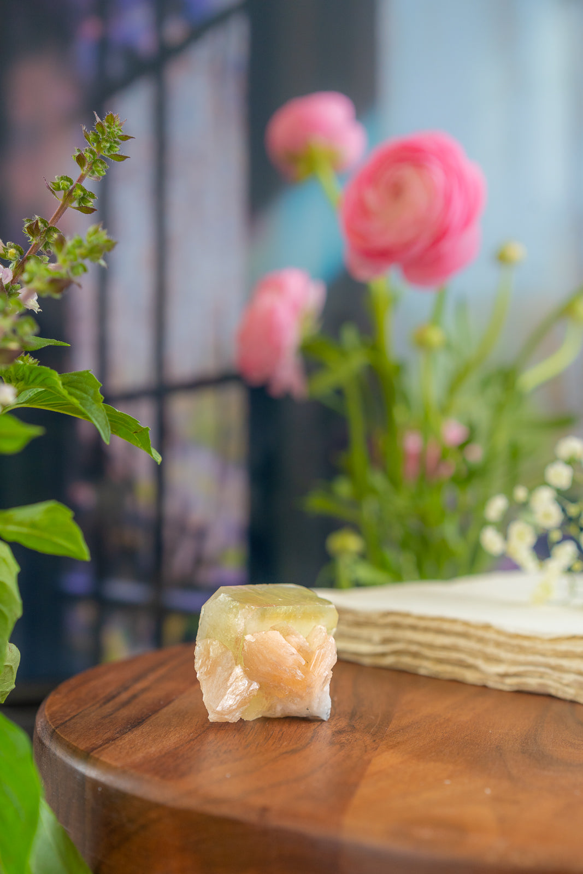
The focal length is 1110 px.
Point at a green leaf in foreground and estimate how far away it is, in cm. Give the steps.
Pixel: (80, 403)
Edges: (8, 370), (160, 457)
Apparent span = √((160 - 8)² + (457 - 370)²) = 175 px
True span ≈ 4.3 cm
Distance = focal length × true span / apparent span = 1110 × 4.3 / 175 = 27.3 cm
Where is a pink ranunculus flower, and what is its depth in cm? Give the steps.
Pixel: (414, 210)
Edges: (364, 279), (458, 143)
Apparent span = √((458 - 364)² + (279 - 143)²) = 165 px
True span ≈ 7.8 cm
Distance = focal length × true span / apparent span = 1110 × 7.8 / 165 = 52.5 cm
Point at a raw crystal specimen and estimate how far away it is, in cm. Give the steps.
Pixel: (266, 652)
Edges: (198, 675), (334, 629)
Apparent span = √((334 - 198)² + (675 - 629)²) = 144 px
True span ≈ 3.7 cm
Distance = focal length × true span / apparent span = 1110 × 3.7 / 144 = 28.5 cm
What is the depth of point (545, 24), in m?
0.76
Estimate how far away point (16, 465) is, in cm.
63.5
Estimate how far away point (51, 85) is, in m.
0.65
